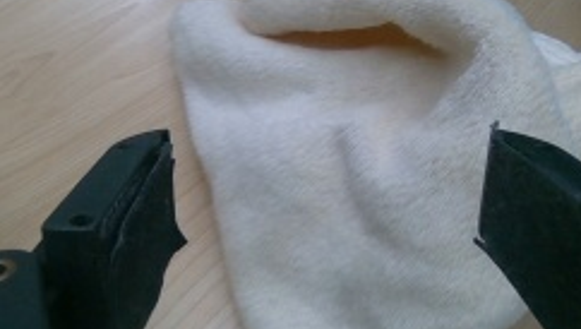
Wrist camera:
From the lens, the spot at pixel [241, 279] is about 25 cm away.
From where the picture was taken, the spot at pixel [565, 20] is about 38 cm away.
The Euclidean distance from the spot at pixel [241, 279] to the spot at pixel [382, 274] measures 7 cm.
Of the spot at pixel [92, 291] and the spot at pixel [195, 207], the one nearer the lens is the spot at pixel [92, 291].
